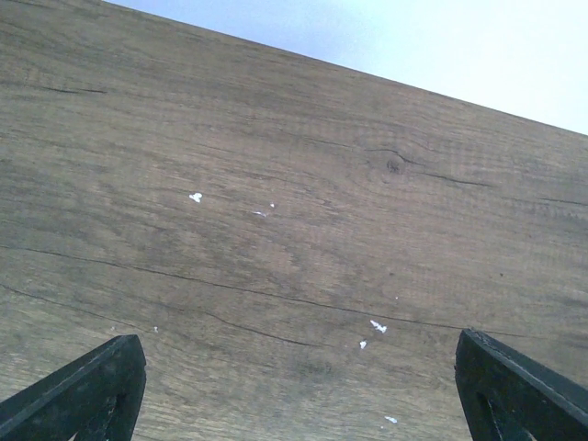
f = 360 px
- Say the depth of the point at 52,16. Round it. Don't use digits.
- Thirty-two centimetres.
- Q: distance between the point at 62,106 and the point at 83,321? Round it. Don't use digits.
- Eighteen centimetres.
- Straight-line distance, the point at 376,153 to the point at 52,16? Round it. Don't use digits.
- Thirty-two centimetres.
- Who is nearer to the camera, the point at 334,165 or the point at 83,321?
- The point at 83,321.
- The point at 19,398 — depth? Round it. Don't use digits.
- Six centimetres.
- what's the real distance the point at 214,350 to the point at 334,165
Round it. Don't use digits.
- Eighteen centimetres.
